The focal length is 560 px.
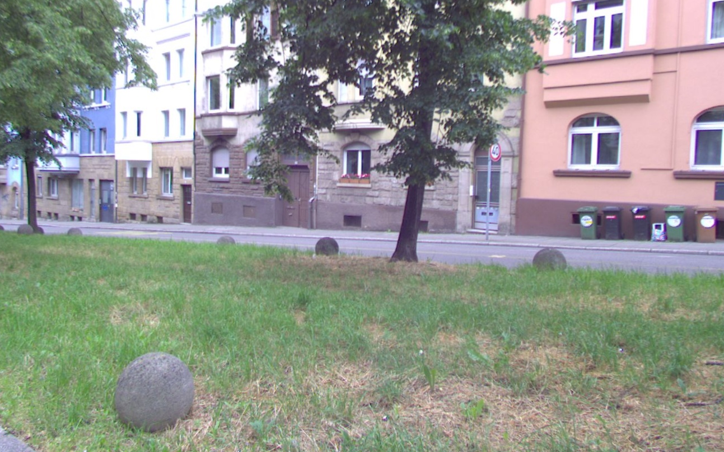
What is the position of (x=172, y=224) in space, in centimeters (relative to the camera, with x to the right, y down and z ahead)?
(-1077, -8, 3088)

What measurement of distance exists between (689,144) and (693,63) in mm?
2087

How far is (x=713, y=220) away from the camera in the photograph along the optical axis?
48.5 feet

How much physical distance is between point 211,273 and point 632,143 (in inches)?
528

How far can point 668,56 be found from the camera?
1574cm

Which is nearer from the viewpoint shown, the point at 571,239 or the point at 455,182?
the point at 455,182

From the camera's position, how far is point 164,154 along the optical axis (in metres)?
31.1

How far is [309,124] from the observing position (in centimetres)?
962

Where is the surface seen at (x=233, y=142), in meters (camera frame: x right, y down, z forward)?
(-6.40, -4.04, 27.23)

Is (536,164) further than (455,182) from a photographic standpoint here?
Yes

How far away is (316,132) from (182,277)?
3368mm

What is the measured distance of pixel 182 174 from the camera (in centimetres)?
3031

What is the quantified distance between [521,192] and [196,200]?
17642 mm

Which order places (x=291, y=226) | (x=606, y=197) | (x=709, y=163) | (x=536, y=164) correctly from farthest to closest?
(x=291, y=226), (x=536, y=164), (x=606, y=197), (x=709, y=163)

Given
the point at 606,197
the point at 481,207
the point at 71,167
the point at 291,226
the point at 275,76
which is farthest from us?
the point at 71,167

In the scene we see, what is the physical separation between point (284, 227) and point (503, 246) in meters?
12.2

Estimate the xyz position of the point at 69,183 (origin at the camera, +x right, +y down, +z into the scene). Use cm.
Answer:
(-2136, -302, 3904)

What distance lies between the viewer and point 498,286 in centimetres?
681

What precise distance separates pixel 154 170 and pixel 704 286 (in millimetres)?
30103

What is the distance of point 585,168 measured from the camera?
1740cm

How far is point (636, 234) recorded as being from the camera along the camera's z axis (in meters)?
16.2

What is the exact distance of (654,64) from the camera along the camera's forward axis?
15897 mm

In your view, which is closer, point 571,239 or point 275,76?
point 275,76
